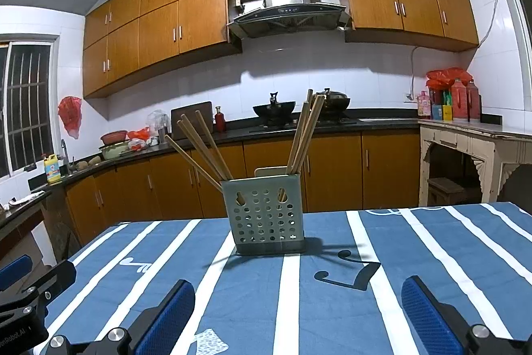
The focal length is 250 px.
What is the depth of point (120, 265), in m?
0.424
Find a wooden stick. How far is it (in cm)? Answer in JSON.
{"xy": [221, 163], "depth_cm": 38.4}
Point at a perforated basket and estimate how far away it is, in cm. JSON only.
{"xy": [264, 203], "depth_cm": 41.2}
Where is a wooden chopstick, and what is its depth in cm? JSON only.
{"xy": [188, 129], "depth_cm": 34.1}
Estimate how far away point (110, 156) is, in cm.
184.8
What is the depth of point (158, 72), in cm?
179.9
